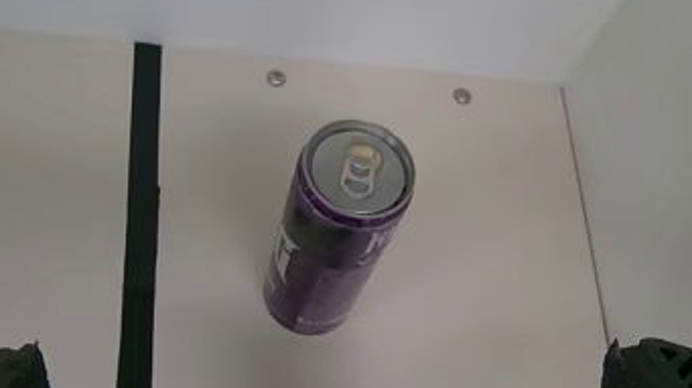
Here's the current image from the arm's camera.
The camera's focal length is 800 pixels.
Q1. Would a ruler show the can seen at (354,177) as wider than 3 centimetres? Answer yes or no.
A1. Yes

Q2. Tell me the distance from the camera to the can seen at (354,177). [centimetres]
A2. 37.4

